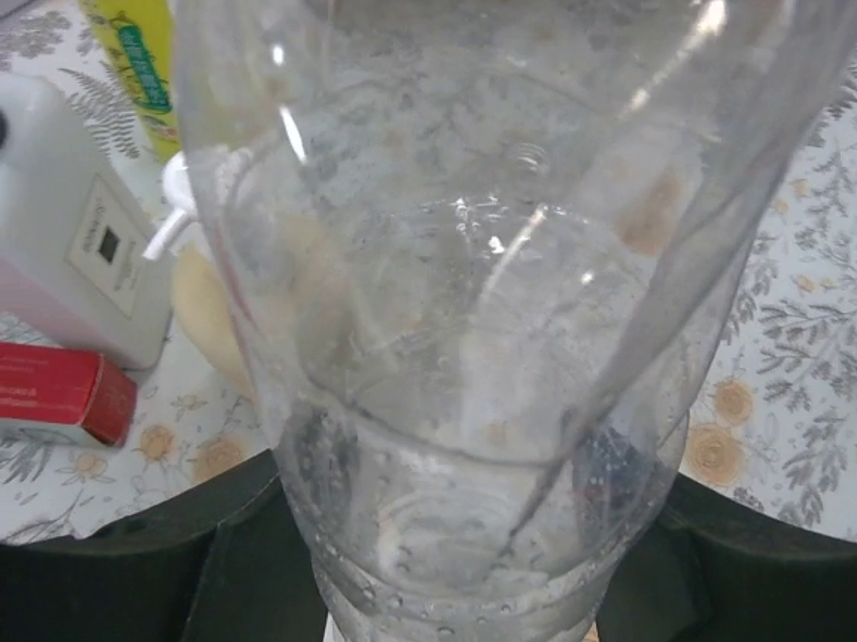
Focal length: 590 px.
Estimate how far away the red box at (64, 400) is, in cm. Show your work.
Physical size ≈ 5.0 cm
Edge pixels: (60, 441), (70, 351)
Apparent size = √((70 - 60)² + (441 - 351)²) = 91 px
Depth = focal length × physical size / apparent size = 590 × 5.0 / 91 = 32.4 cm
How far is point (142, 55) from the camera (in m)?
0.312
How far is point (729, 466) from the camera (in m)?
0.379
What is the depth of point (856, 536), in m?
0.373
